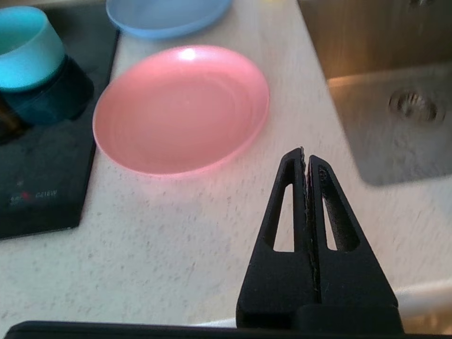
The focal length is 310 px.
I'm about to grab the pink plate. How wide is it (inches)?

7.9 inches

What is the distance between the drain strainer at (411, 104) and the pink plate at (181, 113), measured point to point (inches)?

19.3 inches

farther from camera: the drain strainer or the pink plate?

the drain strainer

